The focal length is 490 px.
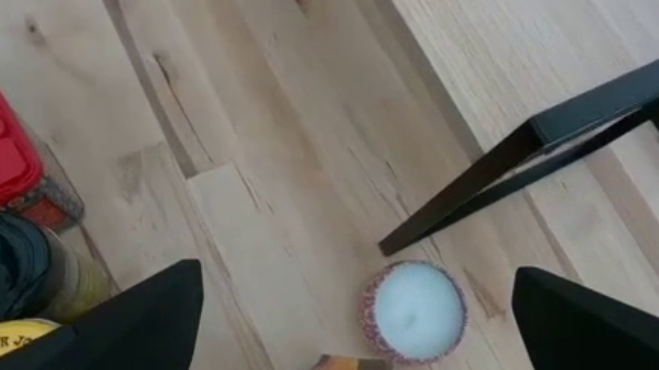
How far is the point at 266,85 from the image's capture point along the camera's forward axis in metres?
0.35

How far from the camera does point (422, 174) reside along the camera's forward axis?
0.35 m

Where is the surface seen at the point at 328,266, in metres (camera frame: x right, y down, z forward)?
(-0.001, 0.053, 0.318)

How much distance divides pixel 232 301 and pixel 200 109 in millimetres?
132

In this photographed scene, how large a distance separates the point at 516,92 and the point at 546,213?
18.4 cm

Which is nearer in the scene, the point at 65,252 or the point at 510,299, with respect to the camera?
the point at 65,252

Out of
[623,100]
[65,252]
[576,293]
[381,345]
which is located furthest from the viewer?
[381,345]

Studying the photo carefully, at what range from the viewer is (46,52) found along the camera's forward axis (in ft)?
1.07

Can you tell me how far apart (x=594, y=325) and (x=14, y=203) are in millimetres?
244

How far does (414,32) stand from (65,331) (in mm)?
179

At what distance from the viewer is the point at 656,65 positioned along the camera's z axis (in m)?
0.18

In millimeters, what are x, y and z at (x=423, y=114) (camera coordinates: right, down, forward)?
(70, -53, 369)

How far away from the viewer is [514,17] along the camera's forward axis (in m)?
0.22

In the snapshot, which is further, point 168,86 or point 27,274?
point 168,86

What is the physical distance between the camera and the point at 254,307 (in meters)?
0.30

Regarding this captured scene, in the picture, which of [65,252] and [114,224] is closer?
[65,252]

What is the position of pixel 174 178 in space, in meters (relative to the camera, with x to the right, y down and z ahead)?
(-0.101, -0.004, 0.317)

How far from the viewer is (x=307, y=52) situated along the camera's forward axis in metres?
0.37

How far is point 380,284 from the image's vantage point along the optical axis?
287mm

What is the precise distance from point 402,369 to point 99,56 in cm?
29.1

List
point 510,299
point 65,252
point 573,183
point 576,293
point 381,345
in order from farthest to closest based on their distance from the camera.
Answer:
point 573,183, point 510,299, point 381,345, point 65,252, point 576,293

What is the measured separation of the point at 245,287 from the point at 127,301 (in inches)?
8.97

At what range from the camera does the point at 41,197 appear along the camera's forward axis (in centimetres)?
24.0
